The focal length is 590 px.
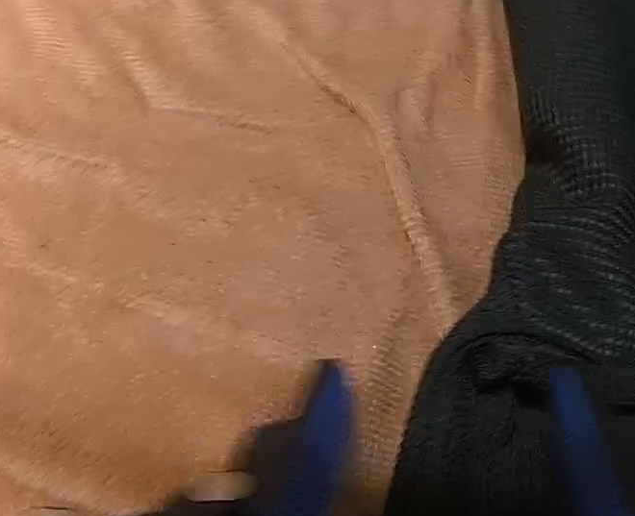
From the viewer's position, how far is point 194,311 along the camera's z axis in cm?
13.7

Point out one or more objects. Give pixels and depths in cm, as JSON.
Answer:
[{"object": "orange blanket", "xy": [106, 82], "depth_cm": 16.2}]

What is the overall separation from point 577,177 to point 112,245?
0.117 meters

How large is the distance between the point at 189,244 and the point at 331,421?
0.061m

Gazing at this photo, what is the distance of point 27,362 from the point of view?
0.129m

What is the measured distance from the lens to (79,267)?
0.458 ft

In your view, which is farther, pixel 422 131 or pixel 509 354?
pixel 422 131

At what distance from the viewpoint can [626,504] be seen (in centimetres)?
6.8

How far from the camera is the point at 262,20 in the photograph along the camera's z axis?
0.172 meters

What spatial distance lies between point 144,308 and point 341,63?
8.8cm

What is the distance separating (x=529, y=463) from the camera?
0.114 m

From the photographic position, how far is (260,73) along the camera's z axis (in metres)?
0.164

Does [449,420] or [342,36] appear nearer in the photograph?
[449,420]

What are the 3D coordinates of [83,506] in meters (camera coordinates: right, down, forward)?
(-0.054, 0.054, 0.115)

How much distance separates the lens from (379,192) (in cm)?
15.0

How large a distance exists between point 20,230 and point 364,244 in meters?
0.091

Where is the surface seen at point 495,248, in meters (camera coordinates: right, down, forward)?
(0.042, -0.002, 0.138)

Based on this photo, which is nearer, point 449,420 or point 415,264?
point 449,420
